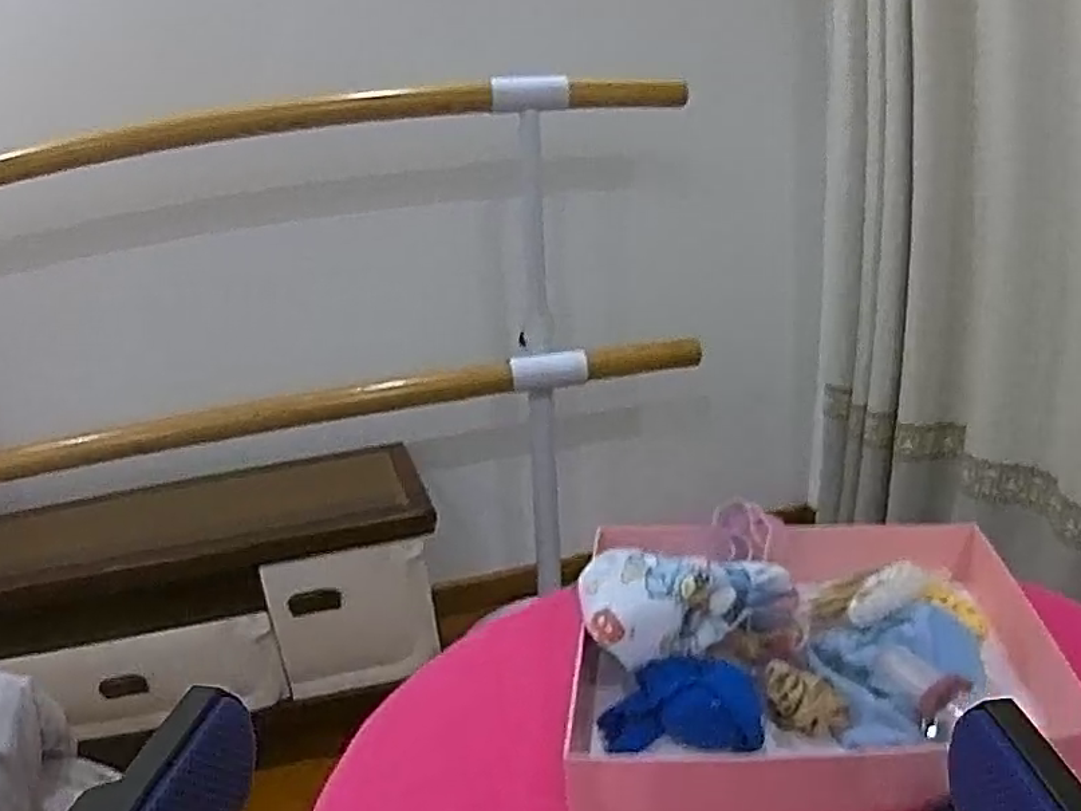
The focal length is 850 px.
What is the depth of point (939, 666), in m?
0.47
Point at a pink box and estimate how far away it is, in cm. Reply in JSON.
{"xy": [872, 780], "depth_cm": 40.9}
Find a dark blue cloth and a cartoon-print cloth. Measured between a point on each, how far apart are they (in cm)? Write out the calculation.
Dark blue cloth: at (701, 701), depth ≈ 47.3 cm
Cartoon-print cloth: at (642, 605), depth ≈ 49.8 cm
Gap across the image ≈ 6.2 cm
Depth gap = 49.8 - 47.3 = 2.5 cm
Distance = sqrt(gap across the image^2 + depth gap^2) = sqrt(6.2^2 + 2.5^2) = 6.7 cm
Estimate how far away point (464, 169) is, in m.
1.62
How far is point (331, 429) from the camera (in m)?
1.67
